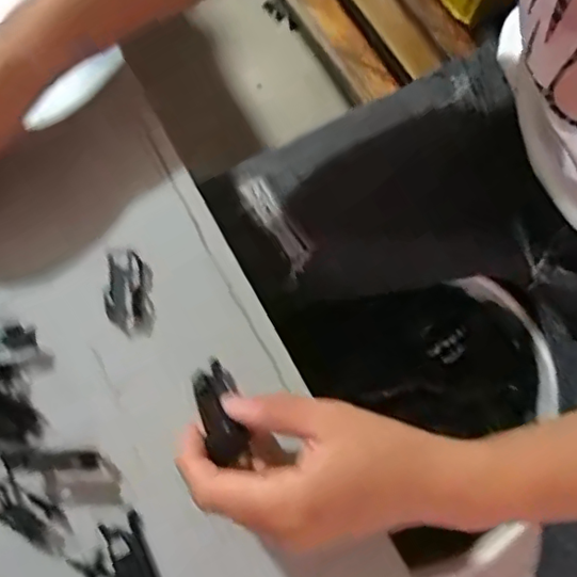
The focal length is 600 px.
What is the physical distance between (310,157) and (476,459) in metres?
0.294

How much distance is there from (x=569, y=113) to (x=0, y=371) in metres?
0.340

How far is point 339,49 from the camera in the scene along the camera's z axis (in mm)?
701

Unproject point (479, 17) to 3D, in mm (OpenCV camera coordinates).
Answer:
(205, -289, 646)

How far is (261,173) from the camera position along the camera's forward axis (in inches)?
19.78

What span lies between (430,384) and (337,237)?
16.5 centimetres

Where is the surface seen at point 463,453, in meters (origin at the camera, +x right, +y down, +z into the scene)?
(0.085, 0.080, 0.286)

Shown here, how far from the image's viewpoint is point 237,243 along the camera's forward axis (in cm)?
46.9

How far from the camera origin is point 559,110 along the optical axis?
0.306 meters

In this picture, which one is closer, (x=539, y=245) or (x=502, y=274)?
(x=539, y=245)

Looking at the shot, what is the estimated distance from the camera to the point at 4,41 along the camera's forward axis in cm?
34.9

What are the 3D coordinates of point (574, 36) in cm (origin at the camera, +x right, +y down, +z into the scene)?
(12.6, -11.0, 26.4)

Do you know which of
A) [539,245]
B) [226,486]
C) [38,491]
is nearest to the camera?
[226,486]

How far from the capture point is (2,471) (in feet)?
1.087

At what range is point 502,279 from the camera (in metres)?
0.504

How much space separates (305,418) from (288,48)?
34.06 inches

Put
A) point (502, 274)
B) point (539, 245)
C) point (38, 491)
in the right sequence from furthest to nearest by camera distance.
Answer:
point (502, 274), point (539, 245), point (38, 491)

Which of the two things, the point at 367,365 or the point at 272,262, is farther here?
the point at 367,365

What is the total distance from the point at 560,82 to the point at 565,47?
0.073 ft

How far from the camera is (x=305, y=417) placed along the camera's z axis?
28.9cm

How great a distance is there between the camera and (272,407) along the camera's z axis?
0.294 m

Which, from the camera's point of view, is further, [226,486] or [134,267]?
[134,267]

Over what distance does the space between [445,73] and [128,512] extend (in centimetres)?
42.2
